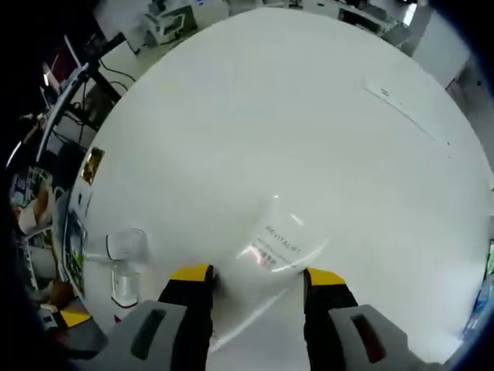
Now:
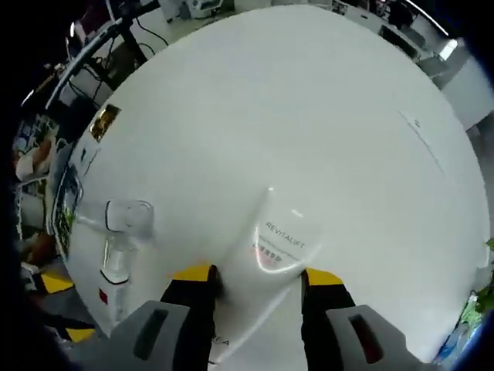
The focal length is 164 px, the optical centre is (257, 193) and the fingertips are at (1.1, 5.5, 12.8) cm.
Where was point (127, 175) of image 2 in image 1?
[121, 209]
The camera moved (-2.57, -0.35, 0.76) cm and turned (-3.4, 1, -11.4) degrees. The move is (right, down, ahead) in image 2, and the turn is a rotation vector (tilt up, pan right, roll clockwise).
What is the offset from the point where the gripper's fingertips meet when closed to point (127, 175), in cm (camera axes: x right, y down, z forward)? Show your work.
Same point in image 1: (121, 209)
Lens distortion: too large to triangulate
Depth ≈ 13.8 cm
Right of the camera ≈ -14.4 cm
Down from the camera ≈ -1.9 cm
From the fingertips = (right, down, depth) - fingertips = (-14.4, -1.9, 13.8) - (1.1, 5.5, 12.8) = (-15.5, -7.4, 1.0) cm
Is that point where the fingertips would close? no
